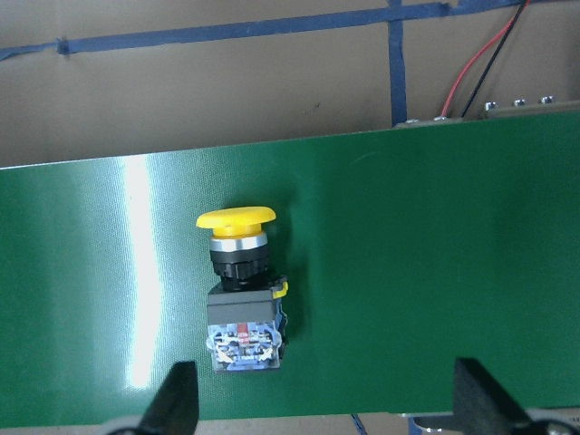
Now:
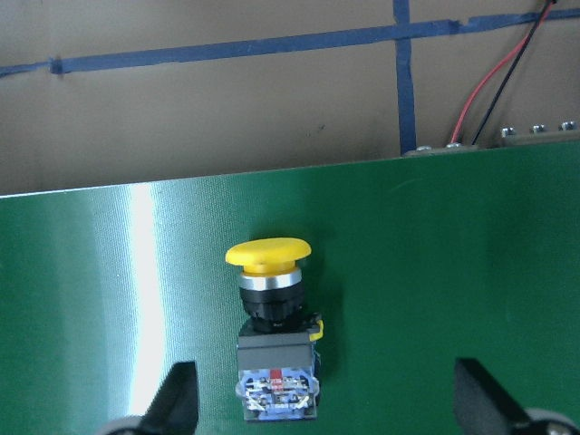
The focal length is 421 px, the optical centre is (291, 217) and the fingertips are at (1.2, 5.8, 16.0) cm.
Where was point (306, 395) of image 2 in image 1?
[270, 348]
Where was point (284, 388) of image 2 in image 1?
[249, 341]
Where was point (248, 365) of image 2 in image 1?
[217, 320]
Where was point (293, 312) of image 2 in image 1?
[258, 272]
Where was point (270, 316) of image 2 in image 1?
[236, 275]
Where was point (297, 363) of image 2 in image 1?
[262, 318]
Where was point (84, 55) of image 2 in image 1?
[91, 36]
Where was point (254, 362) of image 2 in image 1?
[222, 318]
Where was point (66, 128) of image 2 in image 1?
[72, 106]
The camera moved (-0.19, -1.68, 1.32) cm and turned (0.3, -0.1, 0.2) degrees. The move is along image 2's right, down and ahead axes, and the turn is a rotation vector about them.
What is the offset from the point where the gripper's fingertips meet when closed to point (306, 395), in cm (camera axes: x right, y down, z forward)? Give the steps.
Match in image 1: (270, 348)
Lens distortion: small
Without the rotation = (270, 348) rotated by (-0.3, 0.1, -0.2) degrees = (271, 350)
Shift in y = 350 - 395 = -45 px
Pixels from centre = 350 - 217 = 133 px
Depth = (focal length · move down - pixels from centre · move ahead) / shift = (421 · (-1.68) - 133 · 1.32) / (-45) = (-707.28 - 175.56) / (-45) = -882.84 / (-45) = 19.6 cm
Right of the camera = (x - centre x) · depth / focal length = (306 - 291) · 19.6 / 421 = 0.7 cm
Down from the camera = (y - centre y) · depth / focal length = (395 - 217) · 19.6 / 421 = 8.3 cm
Offset = (right, down, depth) - fingertips = (0.7, 8.3, 19.6) - (1.2, 5.8, 16.0) = (-0.5, 2.5, 3.6) cm
Between the fingers? no
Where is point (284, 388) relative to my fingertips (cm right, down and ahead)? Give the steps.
Match in image 1: (249, 341)
Lens distortion: small
Without the rotation = (249, 341) rotated by (-0.3, 0.1, -0.2) degrees = (250, 344)
Shift in y = 344 - 388 = -44 px
Pixels from centre = 344 - 217 = 127 px
Depth = (focal length · move down - pixels from centre · move ahead) / shift = (421 · (-1.68) - 127 · 1.32) / (-44) = (-707.28 - 167.64) / (-44) = -874.92 / (-44) = 19.9 cm
Right of the camera = (x - centre x) · depth / focal length = (284 - 291) · 19.9 / 421 = -0.3 cm
Down from the camera = (y - centre y) · depth / focal length = (388 - 217) · 19.9 / 421 = 8.1 cm
Offset = (right, down, depth) - fingertips = (-0.3, 8.1, 19.9) - (1.2, 5.8, 16.0) = (-1.5, 2.3, 3.9) cm
Between the fingers? no
